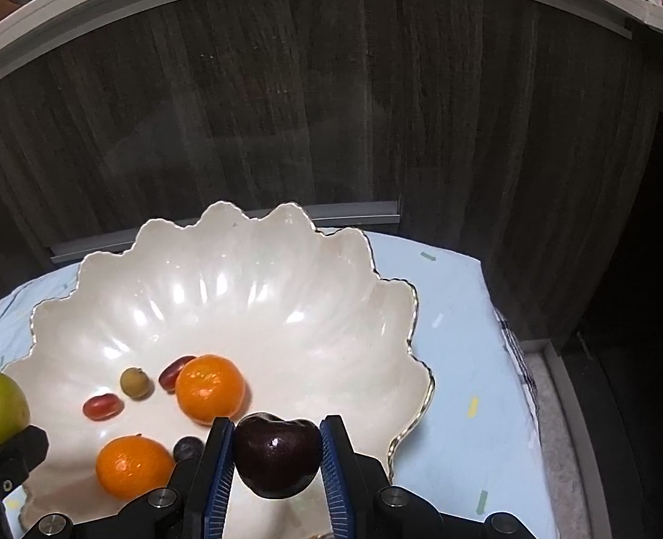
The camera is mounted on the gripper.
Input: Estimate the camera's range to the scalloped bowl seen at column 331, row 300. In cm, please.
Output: 27.0
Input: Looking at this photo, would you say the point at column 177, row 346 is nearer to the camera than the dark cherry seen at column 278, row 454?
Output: no
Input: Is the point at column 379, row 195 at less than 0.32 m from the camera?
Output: no
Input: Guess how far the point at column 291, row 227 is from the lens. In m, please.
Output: 0.291
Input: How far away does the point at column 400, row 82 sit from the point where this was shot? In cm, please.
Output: 40.7
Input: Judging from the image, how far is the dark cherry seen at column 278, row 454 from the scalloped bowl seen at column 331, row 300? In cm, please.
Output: 17.5
